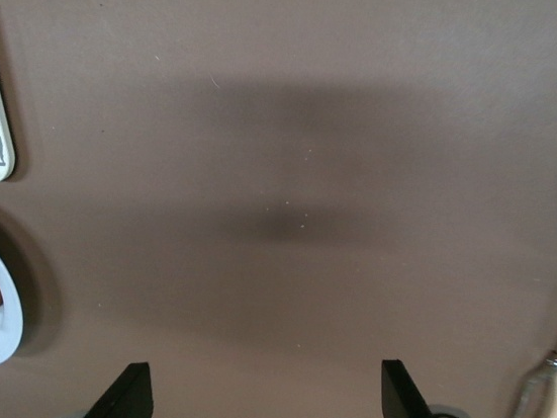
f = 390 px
How far is the point at (303, 152) from me, looking through this camera?
Answer:
That's 322 mm.
How far is the point at (43, 307) from me, looking through this camera?
Answer:
That's 472 mm.
How far is the point at (455, 395) from me, looking through this camera?
Answer:
That's 349 mm.
